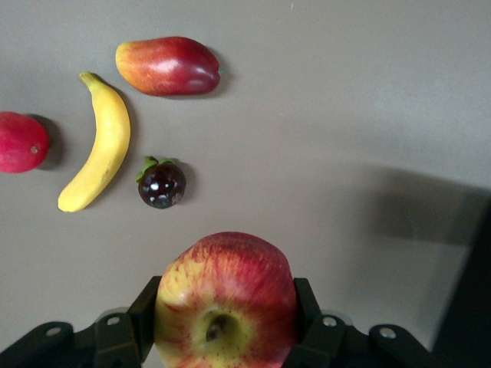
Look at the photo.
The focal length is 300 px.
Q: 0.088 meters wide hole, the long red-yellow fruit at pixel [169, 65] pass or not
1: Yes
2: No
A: 1
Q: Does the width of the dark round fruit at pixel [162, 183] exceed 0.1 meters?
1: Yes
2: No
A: 2
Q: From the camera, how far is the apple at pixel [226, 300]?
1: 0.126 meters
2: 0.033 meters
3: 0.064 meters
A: 1
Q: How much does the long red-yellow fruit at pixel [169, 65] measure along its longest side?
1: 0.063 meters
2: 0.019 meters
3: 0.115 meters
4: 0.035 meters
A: 3
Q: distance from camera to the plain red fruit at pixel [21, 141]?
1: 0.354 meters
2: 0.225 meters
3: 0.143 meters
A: 1
